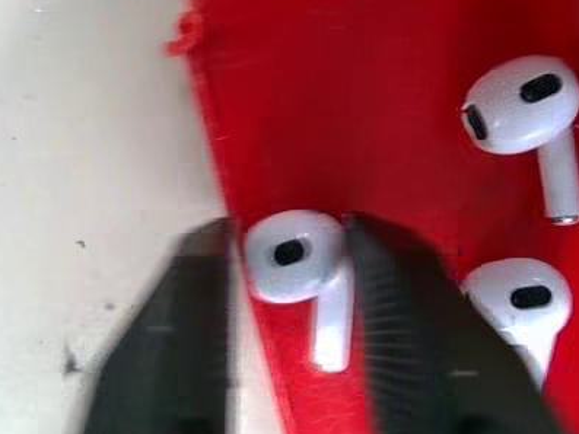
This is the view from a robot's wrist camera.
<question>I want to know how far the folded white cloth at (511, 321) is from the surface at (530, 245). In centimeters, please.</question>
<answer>Not visible</answer>
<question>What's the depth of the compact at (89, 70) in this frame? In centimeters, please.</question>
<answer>No compact in this image</answer>
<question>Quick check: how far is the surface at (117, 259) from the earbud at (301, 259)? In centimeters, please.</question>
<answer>3.8 centimeters</answer>
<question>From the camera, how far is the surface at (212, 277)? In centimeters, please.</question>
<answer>7.9 centimeters</answer>
